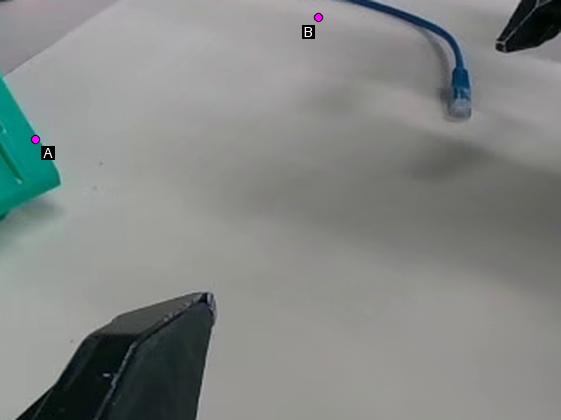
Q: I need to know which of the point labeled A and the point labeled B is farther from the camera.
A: The point labeled B.
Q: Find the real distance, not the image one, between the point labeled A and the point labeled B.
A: Approximately 9.3in.
